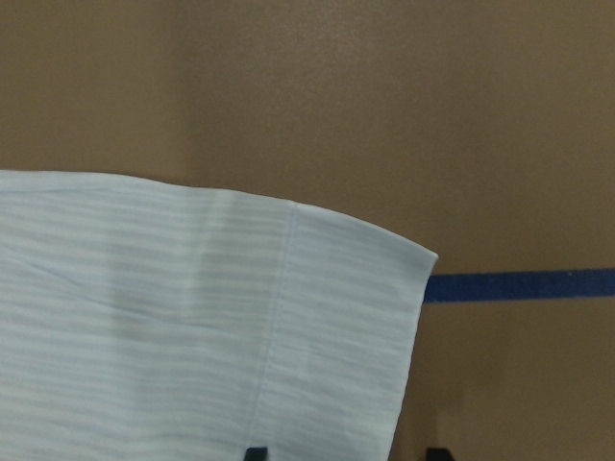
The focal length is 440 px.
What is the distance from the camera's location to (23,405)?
0.508ft

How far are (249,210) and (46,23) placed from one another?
0.099 meters

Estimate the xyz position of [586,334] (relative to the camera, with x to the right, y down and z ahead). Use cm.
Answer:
(9.7, 3.7, 15.5)

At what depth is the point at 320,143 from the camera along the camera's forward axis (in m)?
0.156

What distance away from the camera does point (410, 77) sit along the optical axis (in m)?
0.156

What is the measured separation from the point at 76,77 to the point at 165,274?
7.7cm

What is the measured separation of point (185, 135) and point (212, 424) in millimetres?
101

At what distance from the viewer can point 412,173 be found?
156mm

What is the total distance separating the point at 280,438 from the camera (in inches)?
6.02

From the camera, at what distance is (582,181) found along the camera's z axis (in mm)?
155

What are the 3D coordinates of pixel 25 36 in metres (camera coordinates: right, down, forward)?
(-0.101, -0.069, 0.158)

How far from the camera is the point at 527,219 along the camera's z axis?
15.5cm

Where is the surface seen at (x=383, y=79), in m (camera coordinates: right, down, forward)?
(0.026, -0.053, 0.156)

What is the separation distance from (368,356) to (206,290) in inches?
2.39

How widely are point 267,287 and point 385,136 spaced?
2.64 inches

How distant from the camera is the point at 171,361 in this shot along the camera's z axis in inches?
6.06

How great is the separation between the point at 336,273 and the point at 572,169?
3.55 inches

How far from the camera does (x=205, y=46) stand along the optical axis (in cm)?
15.7
